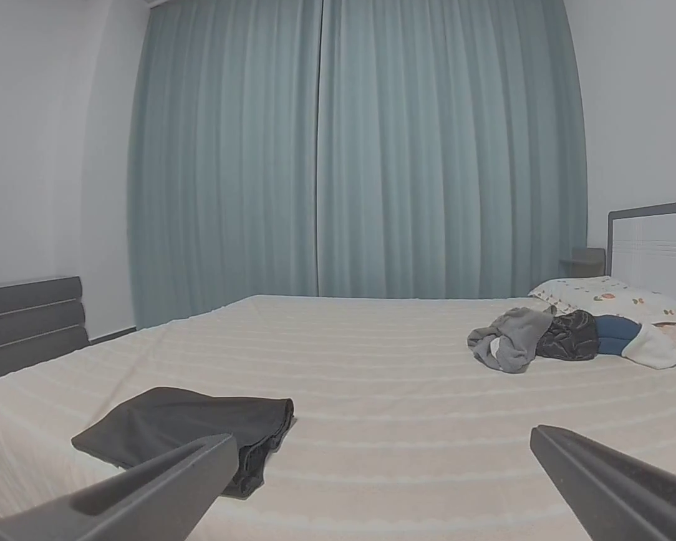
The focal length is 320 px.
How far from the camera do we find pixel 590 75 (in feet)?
4.575

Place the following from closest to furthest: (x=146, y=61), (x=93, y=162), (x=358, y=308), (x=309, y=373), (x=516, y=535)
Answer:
(x=516, y=535) → (x=309, y=373) → (x=358, y=308) → (x=93, y=162) → (x=146, y=61)

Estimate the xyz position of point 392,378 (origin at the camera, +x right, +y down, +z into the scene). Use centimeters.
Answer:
(11.4, 23.1, 66.6)

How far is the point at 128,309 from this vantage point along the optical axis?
7.896 ft

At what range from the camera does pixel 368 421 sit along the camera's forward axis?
501 mm

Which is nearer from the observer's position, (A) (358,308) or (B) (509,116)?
(A) (358,308)

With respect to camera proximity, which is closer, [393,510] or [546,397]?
[393,510]

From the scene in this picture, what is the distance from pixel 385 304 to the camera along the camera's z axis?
151.0 cm

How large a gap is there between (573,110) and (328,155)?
1572 mm

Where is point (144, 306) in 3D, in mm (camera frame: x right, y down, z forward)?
(-1556, 278, 2426)

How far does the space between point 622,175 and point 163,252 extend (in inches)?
117.45

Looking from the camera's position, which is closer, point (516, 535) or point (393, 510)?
point (516, 535)

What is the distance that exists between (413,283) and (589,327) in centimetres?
123.3

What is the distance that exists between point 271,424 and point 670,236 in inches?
59.13

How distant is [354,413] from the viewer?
1.744 ft

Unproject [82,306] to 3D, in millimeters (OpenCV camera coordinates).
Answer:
(-1844, 243, 2019)

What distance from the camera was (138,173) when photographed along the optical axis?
235.2 centimetres

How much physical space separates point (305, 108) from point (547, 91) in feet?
5.042

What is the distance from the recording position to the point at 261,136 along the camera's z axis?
6.757ft

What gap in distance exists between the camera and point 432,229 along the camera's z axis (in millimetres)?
1834

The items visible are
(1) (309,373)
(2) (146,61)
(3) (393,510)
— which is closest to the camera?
(3) (393,510)

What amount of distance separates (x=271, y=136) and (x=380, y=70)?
81.5 cm

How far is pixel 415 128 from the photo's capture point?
1811 mm
